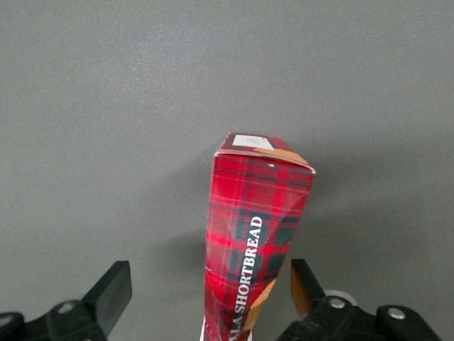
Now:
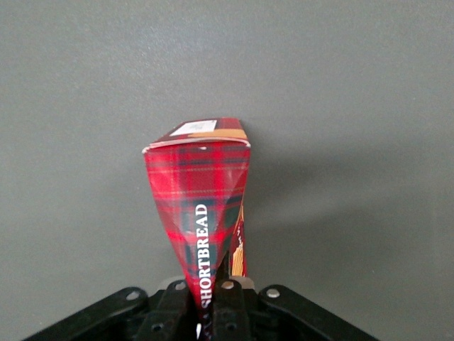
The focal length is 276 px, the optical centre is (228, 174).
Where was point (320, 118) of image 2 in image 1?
[309, 127]
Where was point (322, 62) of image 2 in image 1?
[309, 72]
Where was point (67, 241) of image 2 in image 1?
[65, 253]
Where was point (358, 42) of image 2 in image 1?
[345, 50]
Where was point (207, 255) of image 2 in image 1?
moved
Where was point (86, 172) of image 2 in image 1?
[81, 185]
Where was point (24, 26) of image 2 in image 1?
[18, 47]
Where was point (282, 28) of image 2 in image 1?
[269, 40]
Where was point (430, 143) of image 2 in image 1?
[422, 148]
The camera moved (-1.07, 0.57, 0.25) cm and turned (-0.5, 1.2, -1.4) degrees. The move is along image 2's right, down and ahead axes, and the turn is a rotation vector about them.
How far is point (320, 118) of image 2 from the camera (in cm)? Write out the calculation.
Match in image 1: (309, 127)
Lens distortion: small
Corrected for the turn = (309, 127) rotated by (0.5, -1.2, 1.4) degrees = (304, 127)
Parallax in x = 304 − 320 = -16 px
Pixels from centre = 304 − 228 = 76 px
Depth = (focal length × move right − pixels from centre × move ahead) / parallax = (276 × (-1.07) − 76 × 0.25) / (-16) = (-295.32 − 19) / (-16) = -314.32 / (-16) = 19.6 cm
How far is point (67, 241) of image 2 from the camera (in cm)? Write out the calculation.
Match in image 1: (65, 253)
Lens distortion: small
Corrected for the turn = (65, 253) rotated by (0.5, -1.2, 1.4) degrees = (56, 247)
Parallax in x = 56 − 67 = -11 px
Pixels from centre = 56 − 228 = -172 px
Depth = (focal length × move right − pixels from centre × move ahead) / parallax = (276 × (-1.07) − (-172) × 0.25) / (-11) = (-295.32 − (-43)) / (-11) = -252.32 / (-11) = 22.9 cm
